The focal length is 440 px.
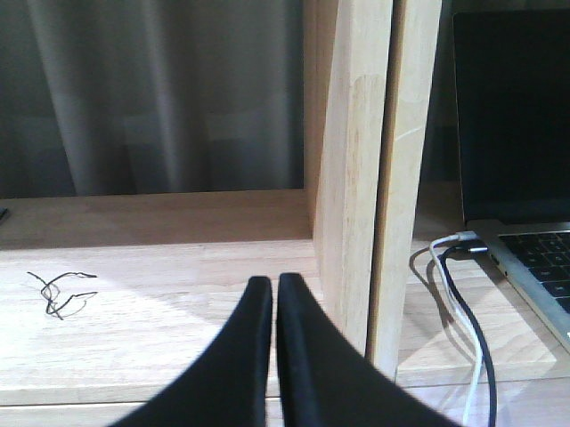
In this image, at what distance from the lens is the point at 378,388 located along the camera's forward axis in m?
0.068

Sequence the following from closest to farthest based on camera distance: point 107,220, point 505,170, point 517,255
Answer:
point 517,255, point 505,170, point 107,220

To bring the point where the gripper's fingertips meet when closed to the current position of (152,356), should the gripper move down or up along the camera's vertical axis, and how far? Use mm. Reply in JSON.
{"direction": "down", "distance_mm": 87}

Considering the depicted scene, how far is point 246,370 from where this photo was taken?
72 millimetres

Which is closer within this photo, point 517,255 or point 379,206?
point 379,206

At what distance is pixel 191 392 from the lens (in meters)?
0.065

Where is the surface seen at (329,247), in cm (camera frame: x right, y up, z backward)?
(3.9, -3.9, -31.4)

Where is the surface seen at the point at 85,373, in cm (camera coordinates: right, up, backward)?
(-13.1, -12.5, -30.7)

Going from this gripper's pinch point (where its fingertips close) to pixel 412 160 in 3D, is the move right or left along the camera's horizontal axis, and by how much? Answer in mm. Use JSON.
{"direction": "right", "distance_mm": 73}

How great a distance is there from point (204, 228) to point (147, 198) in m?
0.119

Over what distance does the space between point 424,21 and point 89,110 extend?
0.496 meters

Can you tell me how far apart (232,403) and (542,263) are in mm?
401

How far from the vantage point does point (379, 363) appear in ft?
0.988

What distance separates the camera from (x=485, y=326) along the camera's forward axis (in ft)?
1.111

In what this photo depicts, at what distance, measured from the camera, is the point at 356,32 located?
0.205m

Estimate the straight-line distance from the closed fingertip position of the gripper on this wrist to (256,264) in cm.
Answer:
29.7

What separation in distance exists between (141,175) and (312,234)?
0.967ft

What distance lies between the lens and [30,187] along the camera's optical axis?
2.071ft

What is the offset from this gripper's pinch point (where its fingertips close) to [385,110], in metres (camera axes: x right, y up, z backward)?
(0.059, 0.075, -0.117)

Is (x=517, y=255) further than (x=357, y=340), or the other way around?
(x=517, y=255)

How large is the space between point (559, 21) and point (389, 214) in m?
0.363

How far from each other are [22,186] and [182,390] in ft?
2.174

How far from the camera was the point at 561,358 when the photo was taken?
30.7cm

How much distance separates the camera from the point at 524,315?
34.5 cm

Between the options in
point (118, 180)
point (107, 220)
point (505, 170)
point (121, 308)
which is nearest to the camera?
point (121, 308)

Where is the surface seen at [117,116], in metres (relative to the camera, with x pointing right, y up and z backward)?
(-0.213, 0.104, -0.595)

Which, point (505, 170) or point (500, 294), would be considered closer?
point (500, 294)
